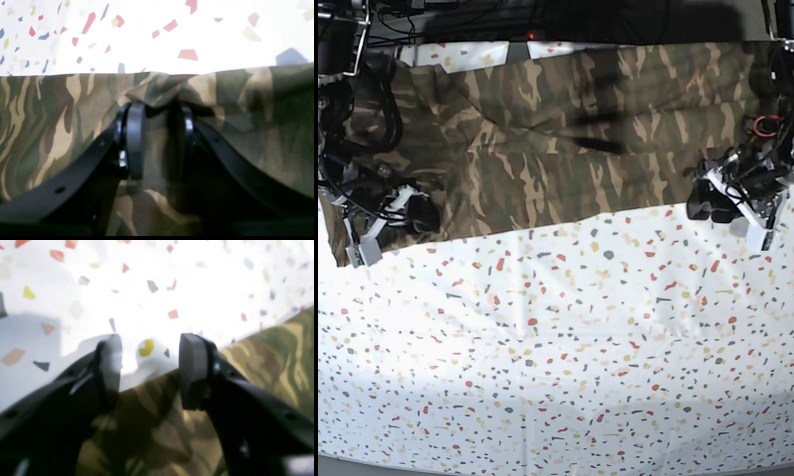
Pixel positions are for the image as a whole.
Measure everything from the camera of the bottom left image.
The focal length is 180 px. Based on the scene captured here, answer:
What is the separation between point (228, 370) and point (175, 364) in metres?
0.062

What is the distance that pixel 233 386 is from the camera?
76 millimetres

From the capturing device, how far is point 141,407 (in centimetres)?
12.8

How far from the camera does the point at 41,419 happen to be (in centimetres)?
6.0

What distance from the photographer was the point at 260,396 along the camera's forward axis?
0.215 ft

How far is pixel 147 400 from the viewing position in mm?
130

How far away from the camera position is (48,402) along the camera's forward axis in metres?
0.063

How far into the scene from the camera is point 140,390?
0.428 feet

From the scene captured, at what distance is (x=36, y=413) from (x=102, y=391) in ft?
0.123

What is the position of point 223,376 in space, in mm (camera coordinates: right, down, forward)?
(30, 8, 81)

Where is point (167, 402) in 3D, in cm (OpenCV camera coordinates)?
(0.8, 3.3, 13.2)

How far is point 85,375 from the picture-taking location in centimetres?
8.2

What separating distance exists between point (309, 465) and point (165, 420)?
3.75 inches

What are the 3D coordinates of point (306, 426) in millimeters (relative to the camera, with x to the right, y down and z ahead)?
(46, 21, 54)

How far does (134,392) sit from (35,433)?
7.6 cm

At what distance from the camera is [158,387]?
0.133 m

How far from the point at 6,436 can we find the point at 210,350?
83 millimetres
